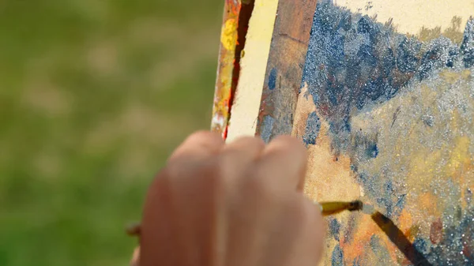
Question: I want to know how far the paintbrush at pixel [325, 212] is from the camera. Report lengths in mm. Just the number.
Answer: 415

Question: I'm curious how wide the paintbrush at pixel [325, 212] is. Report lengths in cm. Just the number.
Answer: 0.7

